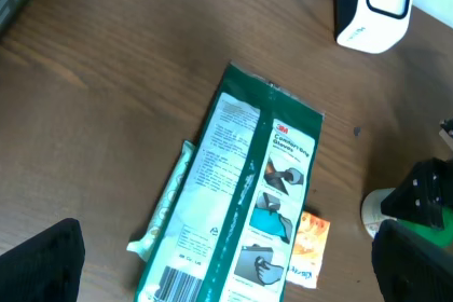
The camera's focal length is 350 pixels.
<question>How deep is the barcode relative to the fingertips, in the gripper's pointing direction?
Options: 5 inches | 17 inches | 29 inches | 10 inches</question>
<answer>5 inches</answer>
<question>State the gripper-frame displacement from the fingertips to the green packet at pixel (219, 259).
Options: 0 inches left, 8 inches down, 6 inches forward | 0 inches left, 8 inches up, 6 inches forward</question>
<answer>0 inches left, 8 inches down, 6 inches forward</answer>
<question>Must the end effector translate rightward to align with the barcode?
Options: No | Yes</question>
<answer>No</answer>
